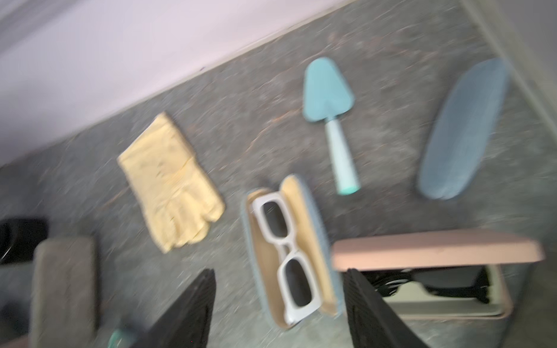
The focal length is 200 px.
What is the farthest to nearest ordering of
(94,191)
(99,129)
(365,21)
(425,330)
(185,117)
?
(99,129)
(94,191)
(185,117)
(365,21)
(425,330)

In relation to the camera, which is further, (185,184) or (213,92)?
(213,92)

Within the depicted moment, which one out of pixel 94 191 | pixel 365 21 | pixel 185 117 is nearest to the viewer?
pixel 365 21

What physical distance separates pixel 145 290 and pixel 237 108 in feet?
1.084

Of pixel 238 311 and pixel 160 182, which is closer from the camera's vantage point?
pixel 238 311

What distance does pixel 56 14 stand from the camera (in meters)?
0.286

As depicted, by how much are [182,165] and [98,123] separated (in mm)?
288

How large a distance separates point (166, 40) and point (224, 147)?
208mm

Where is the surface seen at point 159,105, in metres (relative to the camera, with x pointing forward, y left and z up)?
(0.426, 0.257, 0.138)

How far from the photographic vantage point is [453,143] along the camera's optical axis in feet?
0.758

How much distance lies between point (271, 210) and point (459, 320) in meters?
0.238

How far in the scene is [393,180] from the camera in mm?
272

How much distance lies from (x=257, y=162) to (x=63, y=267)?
1.143 ft

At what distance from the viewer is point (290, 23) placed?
0.370 metres

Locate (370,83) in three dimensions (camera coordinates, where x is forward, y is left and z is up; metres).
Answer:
(0.309, -0.143, 0.130)

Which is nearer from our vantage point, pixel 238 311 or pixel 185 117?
pixel 238 311

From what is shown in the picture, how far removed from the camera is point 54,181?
1.532ft

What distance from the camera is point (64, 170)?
0.465 meters

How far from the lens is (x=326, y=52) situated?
34.2 cm

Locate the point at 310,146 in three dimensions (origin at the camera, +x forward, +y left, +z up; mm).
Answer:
(314, -50, 40)

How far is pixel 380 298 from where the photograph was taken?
0.076 metres

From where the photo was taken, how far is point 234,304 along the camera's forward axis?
0.295 m

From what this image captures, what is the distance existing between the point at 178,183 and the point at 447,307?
1.343 feet
